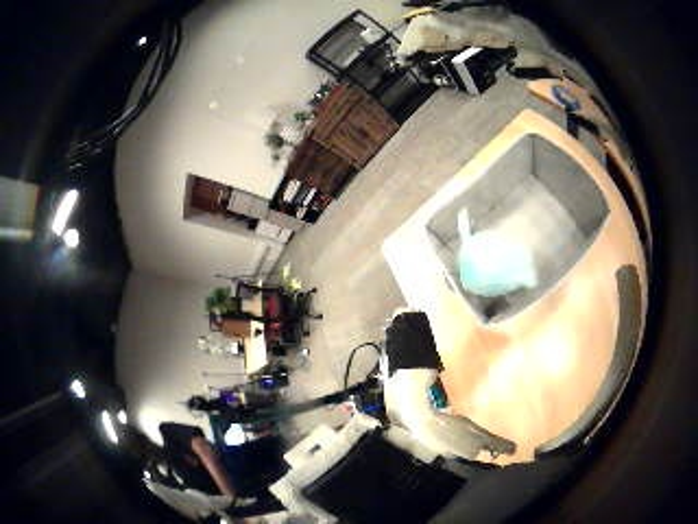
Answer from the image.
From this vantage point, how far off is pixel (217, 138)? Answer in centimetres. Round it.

139 cm

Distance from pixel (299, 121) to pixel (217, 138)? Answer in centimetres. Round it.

108 cm

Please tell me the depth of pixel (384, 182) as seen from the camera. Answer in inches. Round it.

66 in

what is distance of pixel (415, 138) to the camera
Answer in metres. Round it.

1.46 m

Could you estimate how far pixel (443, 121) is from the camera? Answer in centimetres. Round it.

120 cm

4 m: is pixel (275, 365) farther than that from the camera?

no

